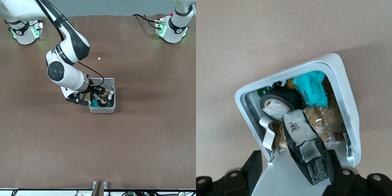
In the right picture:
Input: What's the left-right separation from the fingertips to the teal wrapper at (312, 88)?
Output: Right 2.0 cm
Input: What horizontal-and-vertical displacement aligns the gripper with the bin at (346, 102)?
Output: Right 6.0 cm, up 5.2 cm
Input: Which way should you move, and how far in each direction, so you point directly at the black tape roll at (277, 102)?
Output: Left 2.4 cm, up 4.9 cm
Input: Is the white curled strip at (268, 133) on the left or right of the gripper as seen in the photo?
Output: Left
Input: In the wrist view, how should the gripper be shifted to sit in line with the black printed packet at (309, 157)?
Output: Right 1.6 cm, down 0.9 cm
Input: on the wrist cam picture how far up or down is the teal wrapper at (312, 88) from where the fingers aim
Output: Up 6.9 cm
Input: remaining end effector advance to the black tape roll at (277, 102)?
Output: 4.9 cm
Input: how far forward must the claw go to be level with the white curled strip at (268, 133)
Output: 7.4 cm
